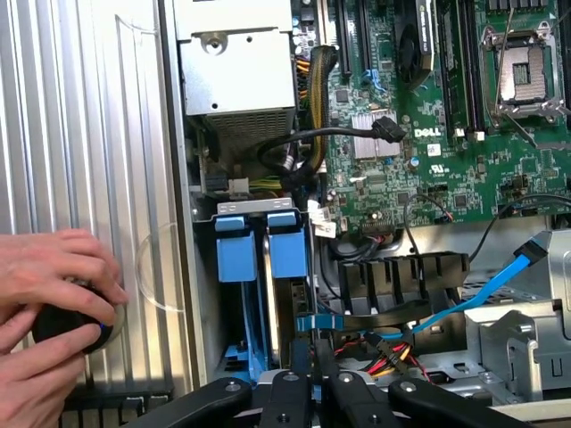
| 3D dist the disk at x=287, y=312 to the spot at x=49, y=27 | 39.1 cm |
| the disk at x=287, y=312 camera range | 21.5 cm |
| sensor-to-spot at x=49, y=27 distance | 36.6 cm |
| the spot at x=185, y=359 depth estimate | 36.8 cm |
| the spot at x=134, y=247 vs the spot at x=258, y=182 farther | The spot at x=134, y=247 |
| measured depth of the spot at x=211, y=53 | 20.0 cm |
